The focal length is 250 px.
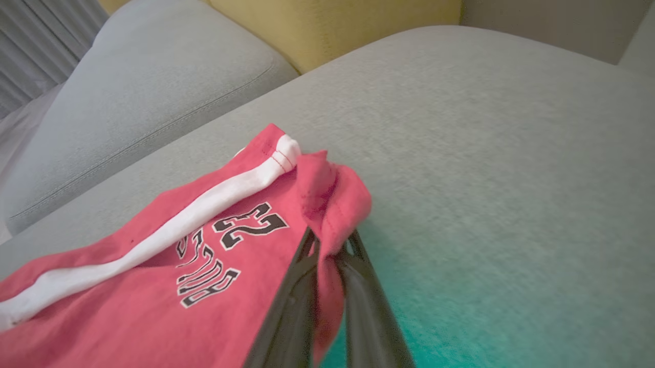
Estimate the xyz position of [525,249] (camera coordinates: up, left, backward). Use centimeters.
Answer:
(-2.0, -9.0, -11.3)

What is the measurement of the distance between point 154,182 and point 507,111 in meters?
0.289

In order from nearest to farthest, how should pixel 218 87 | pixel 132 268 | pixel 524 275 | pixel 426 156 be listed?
pixel 524 275 < pixel 132 268 < pixel 426 156 < pixel 218 87

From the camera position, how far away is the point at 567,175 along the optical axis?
0.421ft

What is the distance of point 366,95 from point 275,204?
0.137 metres

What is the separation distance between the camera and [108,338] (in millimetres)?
110

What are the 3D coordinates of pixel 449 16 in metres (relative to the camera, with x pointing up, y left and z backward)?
(0.328, -0.211, -0.428)

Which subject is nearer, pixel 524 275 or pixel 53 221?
pixel 524 275

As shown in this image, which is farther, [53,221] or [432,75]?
[53,221]

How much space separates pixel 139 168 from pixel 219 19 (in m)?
0.536

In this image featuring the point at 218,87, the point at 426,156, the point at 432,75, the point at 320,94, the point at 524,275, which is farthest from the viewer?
the point at 218,87

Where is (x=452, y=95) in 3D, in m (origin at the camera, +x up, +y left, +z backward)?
(0.082, -0.093, -0.188)

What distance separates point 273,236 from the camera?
120mm

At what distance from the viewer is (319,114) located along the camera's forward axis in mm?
215

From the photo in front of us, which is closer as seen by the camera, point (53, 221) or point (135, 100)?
point (53, 221)

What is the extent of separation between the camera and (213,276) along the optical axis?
11.6 cm

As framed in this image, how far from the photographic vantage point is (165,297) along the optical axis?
0.375 feet

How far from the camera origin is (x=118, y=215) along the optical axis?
0.697 feet

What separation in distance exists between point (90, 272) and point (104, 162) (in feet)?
1.161

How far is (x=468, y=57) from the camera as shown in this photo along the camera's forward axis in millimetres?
217

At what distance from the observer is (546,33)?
1.239 feet

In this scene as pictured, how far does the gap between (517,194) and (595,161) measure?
4.9 cm

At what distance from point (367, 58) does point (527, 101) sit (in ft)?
0.512
